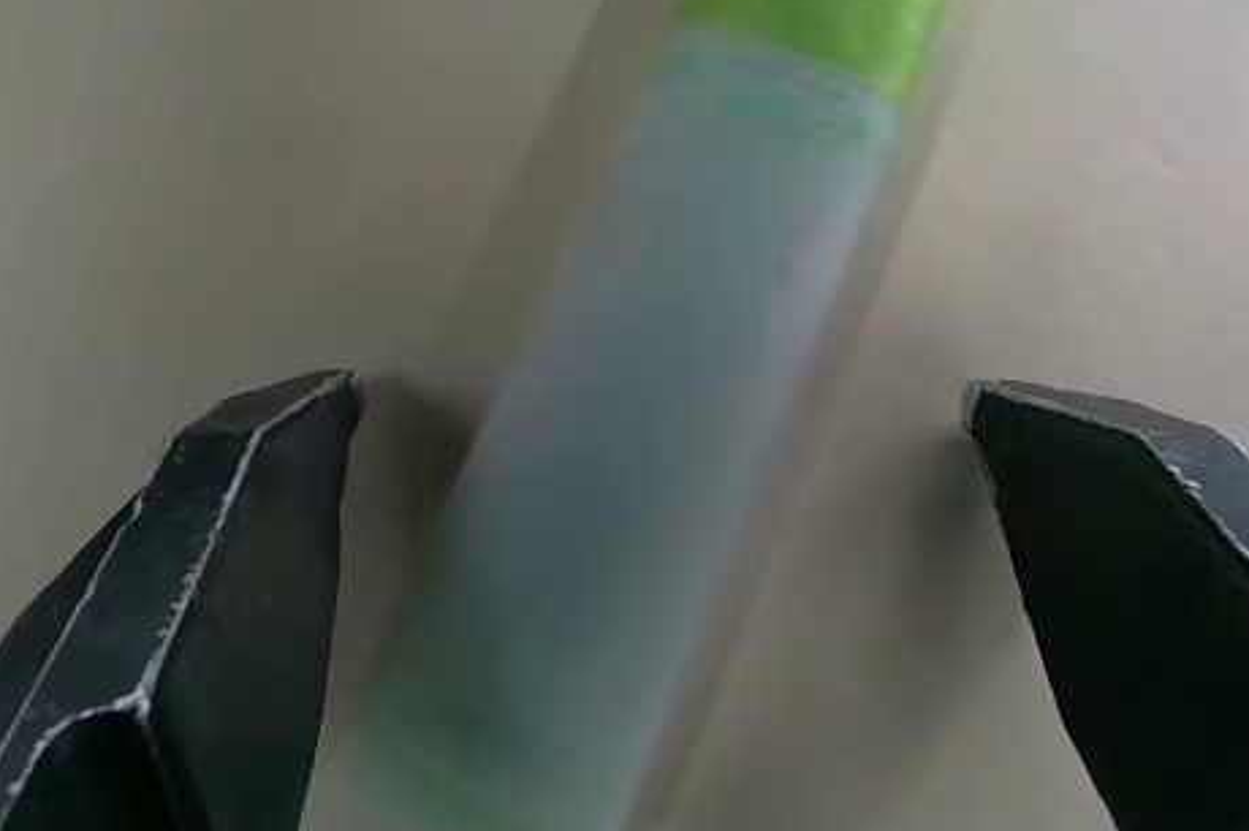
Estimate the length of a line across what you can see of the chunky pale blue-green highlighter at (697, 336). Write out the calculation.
True span ~ 2.4 cm
Endpoints: (557, 275), (801, 381)
Apparent span = sqrt((801 - 557)**2 + (381 - 275)**2) = 266 px
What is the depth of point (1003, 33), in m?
0.114
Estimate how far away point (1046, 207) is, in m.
0.109
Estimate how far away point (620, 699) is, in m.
0.089
